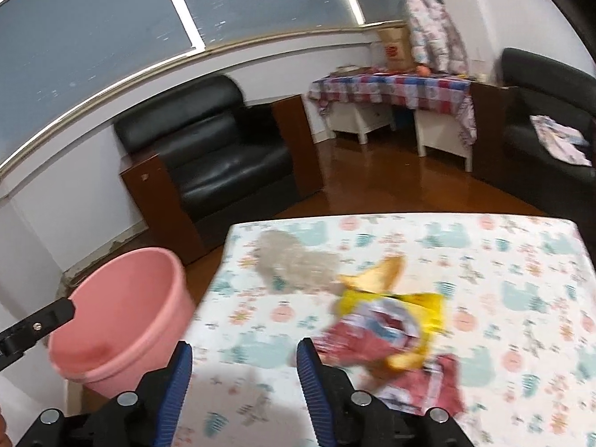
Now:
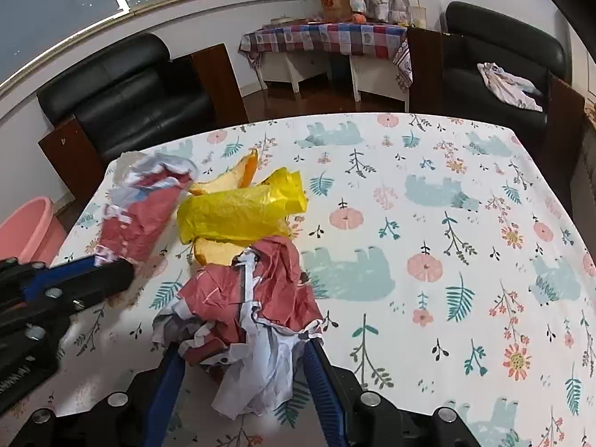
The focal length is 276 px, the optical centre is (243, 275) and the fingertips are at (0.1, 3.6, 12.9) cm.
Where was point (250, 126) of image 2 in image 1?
[379, 218]
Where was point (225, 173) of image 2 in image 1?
[368, 268]
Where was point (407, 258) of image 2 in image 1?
[502, 355]
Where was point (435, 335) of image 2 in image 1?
[515, 408]
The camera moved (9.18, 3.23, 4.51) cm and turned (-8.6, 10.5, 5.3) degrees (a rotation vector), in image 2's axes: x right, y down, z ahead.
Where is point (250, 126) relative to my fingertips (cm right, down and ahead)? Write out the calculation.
Match in image 1: (379, 218)
Lens distortion: too large to triangulate
Depth by eye ≈ 26.8 cm
Right of the camera ≈ 0.7 cm
Down from the camera ≈ -16.2 cm
Offset = (right, down, depth) - fingertips = (0.7, -16.2, 26.8) - (0.1, 3.6, 12.9) = (0.6, -19.8, 13.9) cm
Between the fingers? no
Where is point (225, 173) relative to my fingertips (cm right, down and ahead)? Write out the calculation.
Match in image 1: (368, 268)
Lens distortion: too large to triangulate
Depth by eye ≈ 22.7 cm
Right of the camera ≈ -1.6 cm
Down from the camera ≈ -8.8 cm
Offset = (right, down, depth) - fingertips = (-1.6, -8.8, 22.7) - (0.1, 3.6, 12.9) = (-1.7, -12.4, 9.8) cm
Between the fingers? no
